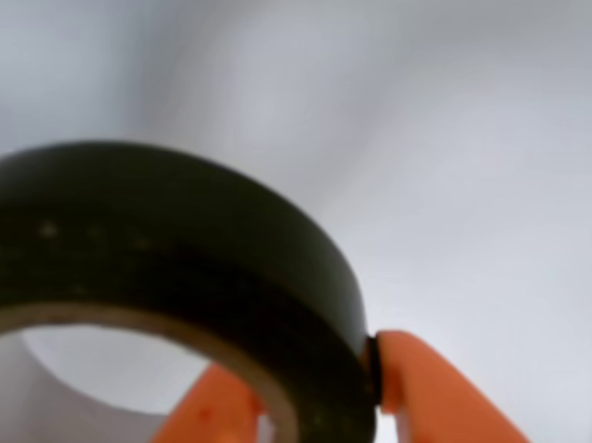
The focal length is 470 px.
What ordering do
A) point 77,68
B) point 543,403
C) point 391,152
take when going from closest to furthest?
1. point 77,68
2. point 391,152
3. point 543,403

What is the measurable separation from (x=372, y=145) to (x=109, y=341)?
0.084 m

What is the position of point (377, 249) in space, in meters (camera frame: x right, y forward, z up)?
(0.023, 0.130, -0.008)

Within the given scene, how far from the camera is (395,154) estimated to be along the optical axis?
0.394 ft

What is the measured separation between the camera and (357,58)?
0.357ft

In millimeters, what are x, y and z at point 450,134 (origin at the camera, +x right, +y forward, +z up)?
(41, 121, 23)

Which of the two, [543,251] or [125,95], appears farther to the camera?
[543,251]

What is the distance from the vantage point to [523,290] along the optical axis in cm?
14.8

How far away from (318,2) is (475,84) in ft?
0.148

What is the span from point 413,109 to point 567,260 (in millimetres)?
78

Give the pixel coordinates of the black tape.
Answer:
(142, 259)

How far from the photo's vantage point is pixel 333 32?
0.346 feet

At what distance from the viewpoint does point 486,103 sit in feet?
0.392

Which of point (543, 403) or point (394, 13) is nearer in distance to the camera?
point (394, 13)

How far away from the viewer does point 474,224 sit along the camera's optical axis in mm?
134

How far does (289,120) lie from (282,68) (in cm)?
1.2

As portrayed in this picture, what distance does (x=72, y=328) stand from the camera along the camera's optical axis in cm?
12.1

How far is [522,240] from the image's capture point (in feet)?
0.458
